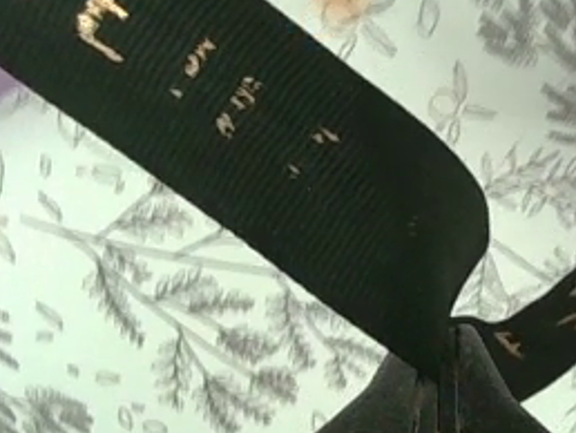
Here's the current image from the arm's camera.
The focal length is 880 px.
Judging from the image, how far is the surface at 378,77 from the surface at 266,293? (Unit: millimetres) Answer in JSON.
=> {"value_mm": 68}
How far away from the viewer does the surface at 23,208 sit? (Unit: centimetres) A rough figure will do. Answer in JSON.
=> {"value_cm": 23}
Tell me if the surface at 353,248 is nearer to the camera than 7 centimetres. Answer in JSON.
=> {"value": false}
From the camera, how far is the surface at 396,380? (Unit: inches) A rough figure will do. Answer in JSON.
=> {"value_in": 4}
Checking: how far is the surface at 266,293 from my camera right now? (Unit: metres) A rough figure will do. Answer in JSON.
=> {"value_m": 0.25}
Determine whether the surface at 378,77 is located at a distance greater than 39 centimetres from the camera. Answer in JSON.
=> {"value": false}
